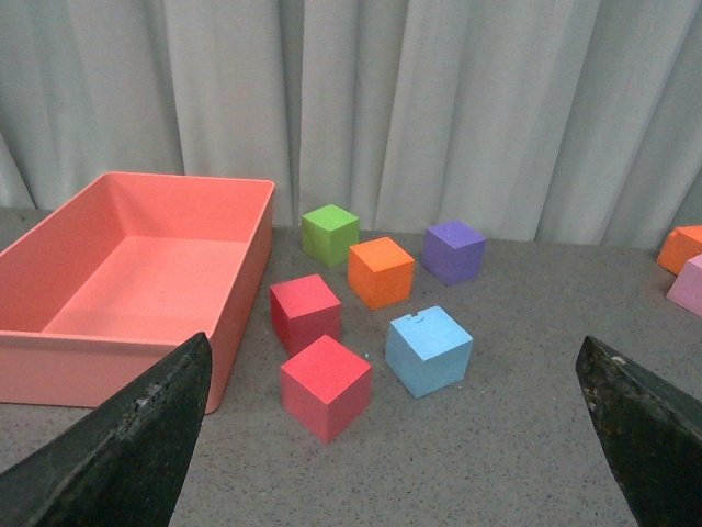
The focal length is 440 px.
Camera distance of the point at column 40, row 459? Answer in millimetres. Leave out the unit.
62
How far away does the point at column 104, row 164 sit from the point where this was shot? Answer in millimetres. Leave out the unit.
681
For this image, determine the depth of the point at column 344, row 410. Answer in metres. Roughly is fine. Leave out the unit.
0.39
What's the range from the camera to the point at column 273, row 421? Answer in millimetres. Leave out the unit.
408
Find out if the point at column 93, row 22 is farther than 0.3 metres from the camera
Yes.
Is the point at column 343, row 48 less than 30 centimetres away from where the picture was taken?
No.
